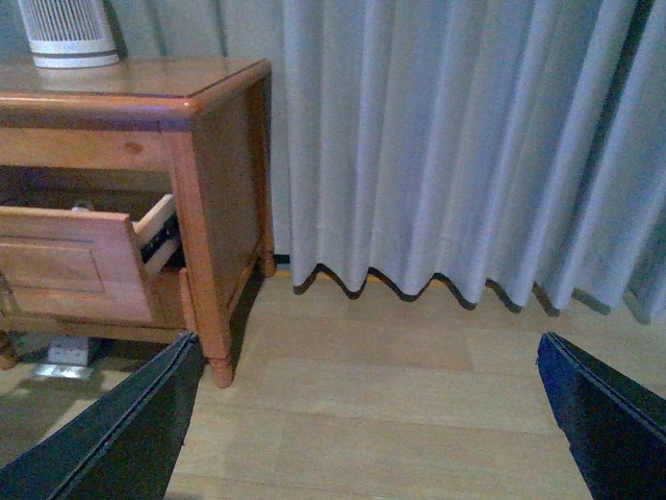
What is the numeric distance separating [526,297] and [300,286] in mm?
520

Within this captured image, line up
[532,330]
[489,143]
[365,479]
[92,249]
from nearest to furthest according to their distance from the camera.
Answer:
[92,249] → [365,479] → [489,143] → [532,330]

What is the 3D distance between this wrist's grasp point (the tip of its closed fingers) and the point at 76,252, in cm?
48.0

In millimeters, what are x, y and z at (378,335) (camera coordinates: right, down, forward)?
(96, 173, 885)

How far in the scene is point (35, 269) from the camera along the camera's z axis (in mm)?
491

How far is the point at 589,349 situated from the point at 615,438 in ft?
3.008

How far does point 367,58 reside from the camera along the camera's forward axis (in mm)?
709

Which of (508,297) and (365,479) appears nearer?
(365,479)

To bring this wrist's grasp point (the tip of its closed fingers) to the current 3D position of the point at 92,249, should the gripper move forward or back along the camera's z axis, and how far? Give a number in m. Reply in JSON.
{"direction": "forward", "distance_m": 0.369}

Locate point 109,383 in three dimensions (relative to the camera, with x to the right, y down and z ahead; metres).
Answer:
(-0.416, 0.240, 0.765)

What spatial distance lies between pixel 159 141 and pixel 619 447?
1.676 ft

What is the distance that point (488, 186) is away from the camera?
79.5 centimetres

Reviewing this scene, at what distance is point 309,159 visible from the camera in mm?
835

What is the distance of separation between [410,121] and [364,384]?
505 mm

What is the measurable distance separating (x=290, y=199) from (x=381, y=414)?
0.459 m

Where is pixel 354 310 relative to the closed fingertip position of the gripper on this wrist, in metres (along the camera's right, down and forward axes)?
(0.041, 0.106, 0.857)

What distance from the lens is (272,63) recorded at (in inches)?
30.69

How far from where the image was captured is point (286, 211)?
0.943 metres

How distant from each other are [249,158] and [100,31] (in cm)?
31.5

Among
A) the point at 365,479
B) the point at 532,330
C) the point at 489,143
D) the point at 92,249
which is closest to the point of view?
the point at 92,249

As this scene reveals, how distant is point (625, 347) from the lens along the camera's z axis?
85.0 centimetres

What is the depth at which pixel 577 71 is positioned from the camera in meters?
0.694

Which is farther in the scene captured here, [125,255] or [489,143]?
[489,143]

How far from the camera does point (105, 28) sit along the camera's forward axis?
0.693 metres

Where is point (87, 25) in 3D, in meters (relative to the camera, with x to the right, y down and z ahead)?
(-0.398, -0.373, 0.666)

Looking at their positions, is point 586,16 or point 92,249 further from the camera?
point 586,16

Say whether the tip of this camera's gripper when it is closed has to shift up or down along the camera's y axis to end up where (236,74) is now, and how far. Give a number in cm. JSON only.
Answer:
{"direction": "up", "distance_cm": 29.0}
